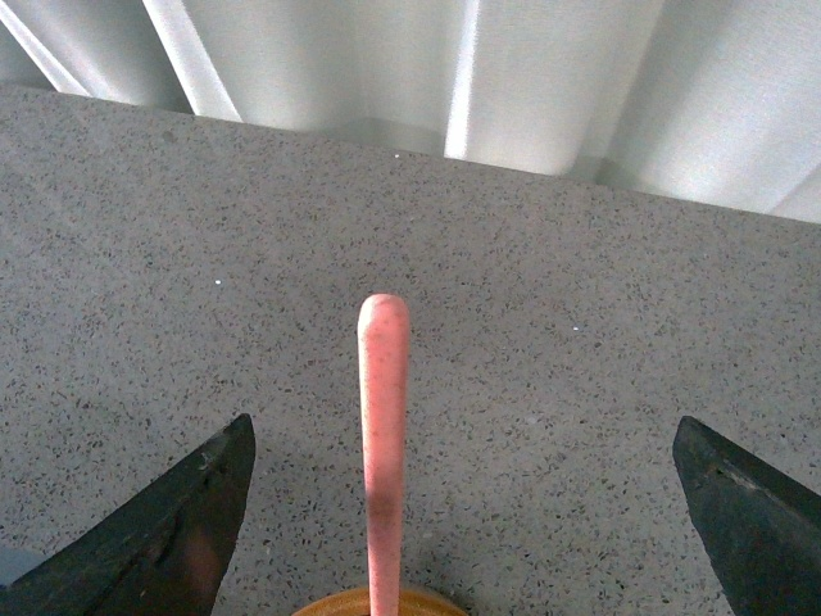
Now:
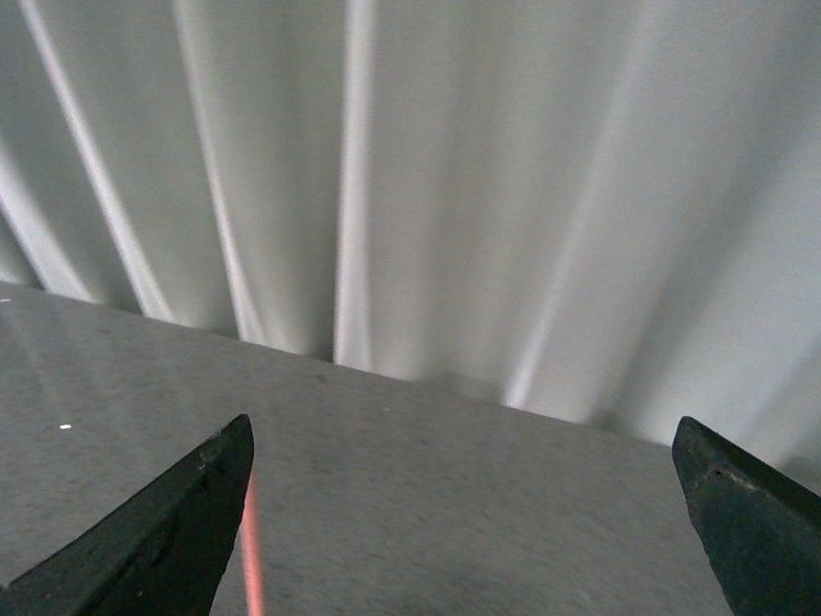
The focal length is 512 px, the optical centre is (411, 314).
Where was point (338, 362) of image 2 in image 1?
[195, 112]
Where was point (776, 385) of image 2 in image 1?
out of view
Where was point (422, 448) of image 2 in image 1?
[309, 225]
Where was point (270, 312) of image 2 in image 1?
[57, 31]
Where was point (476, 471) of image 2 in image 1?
[387, 253]
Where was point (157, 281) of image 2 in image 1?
out of view
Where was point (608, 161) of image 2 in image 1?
out of view
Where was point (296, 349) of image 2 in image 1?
[136, 98]
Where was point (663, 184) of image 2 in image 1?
out of view
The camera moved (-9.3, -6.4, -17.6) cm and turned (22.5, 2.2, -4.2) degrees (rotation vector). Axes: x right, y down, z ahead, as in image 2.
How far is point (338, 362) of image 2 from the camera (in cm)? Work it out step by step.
Match in image 1: (195, 112)
Lens distortion: small
Corrected for the turn = (195, 112) rotated by (-22.5, -2.2, 4.2) degrees = (196, 306)
Shift in x = 196 − 338 = -142 px
Pixels from centre = 196 − 411 = -215 px
Depth = (focal length × move right − pixels from centre × move ahead) ÷ shift = (512 × (-9.3) − (-215) × (-17.6)) ÷ (-142) = (-4761.6 − 3784) ÷ (-142) = -8545.6 ÷ (-142) = 60.2 cm
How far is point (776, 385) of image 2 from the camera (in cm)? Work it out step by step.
Match in image 1: out of view, so can't triangulate
Depth ≈ 43.7 cm
